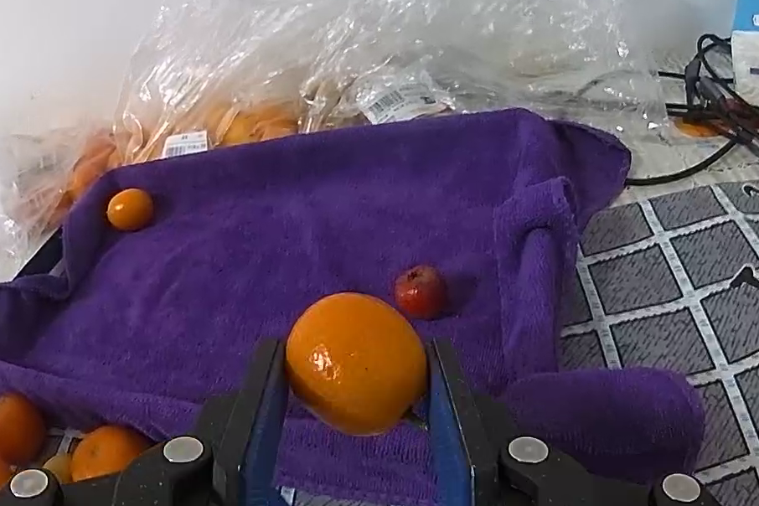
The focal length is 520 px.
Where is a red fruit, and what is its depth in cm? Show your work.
Position in the image: (420, 291)
Edges: (420, 265), (420, 319)
Size in pixels = 319 - 265 = 54 px
True size: about 2.3 cm
Distance from the camera = focal length * true size / size in pixels = 520 * 2.3 / 54 = 22.1 cm
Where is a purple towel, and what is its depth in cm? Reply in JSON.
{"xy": [279, 229], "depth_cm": 30.9}
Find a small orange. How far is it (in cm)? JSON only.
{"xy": [130, 209], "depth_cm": 35.5}
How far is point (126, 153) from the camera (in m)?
0.43
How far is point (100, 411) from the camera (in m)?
0.19
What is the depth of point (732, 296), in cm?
17.1
